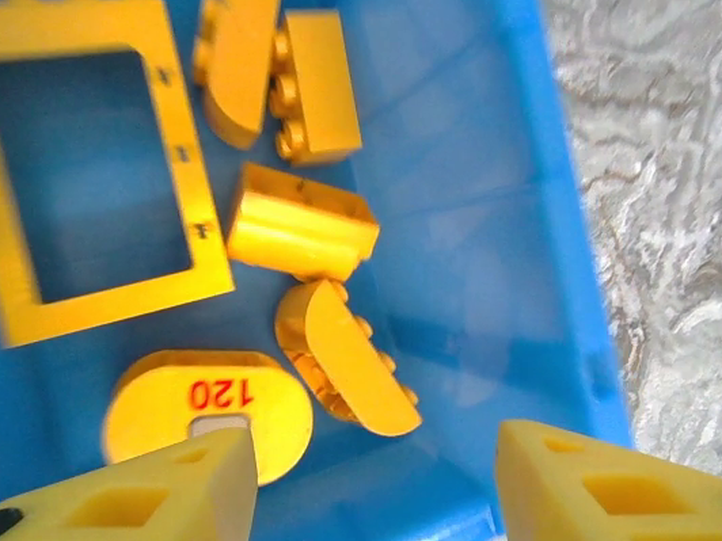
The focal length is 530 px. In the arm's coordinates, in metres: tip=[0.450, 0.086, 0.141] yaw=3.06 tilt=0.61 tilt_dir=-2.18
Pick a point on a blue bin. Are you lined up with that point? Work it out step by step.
Blue bin: pixel (543, 194)
Where the gripper would land if lowered vertically: (288, 377)
Gap right in the image ~ 0.043 m
Gap up in the image ~ 0.048 m
Image right, in the arm's axes = (cos(yaw), sin(yaw)) = (cos(3.06), sin(3.06)) = (-0.997, 0.082)
Image up, in the arm's axes = (-sin(yaw), cos(yaw)) = (-0.082, -0.997)
Move = gap right * image right + gap up * image up = 0.043 * (-0.997, 0.082) + 0.048 * (-0.082, -0.997) = (-0.047, -0.044) m
Target = tip + move = (0.450, 0.086) + (-0.047, -0.044) = (0.403, 0.042) m
Length of the move = sqrt((-0.047)**2 + (-0.044)**2) = 0.064 m
Lined up (within 0.02 m)? 0.064 >= 0.02, so no
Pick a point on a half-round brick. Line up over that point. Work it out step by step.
Half-round brick: pixel (346, 365)
Where the gripper would land if lowered vertically: (288, 377)
Gap right in the image ~ 0.020 m
Gap up in the image ~ 0.002 m
Image right, in the arm's axes = (cos(yaw), sin(yaw)) = (cos(3.06), sin(3.06)) = (-0.997, 0.082)
Image up, in the arm's axes = (-sin(yaw), cos(yaw)) = (-0.082, -0.997)
Move = gap right * image right + gap up * image up = 0.020 * (-0.997, 0.082) + 0.002 * (-0.082, -0.997) = (-0.020, 0.000) m
Target = tip + move = (0.450, 0.086) + (-0.020, 0.000) = (0.430, 0.086) m
Length of the move = sqrt((-0.020)**2 + 0.000**2) = 0.02000 m
Already lined up (within 0.02 m)? 0.02000 >= 0.02, so no
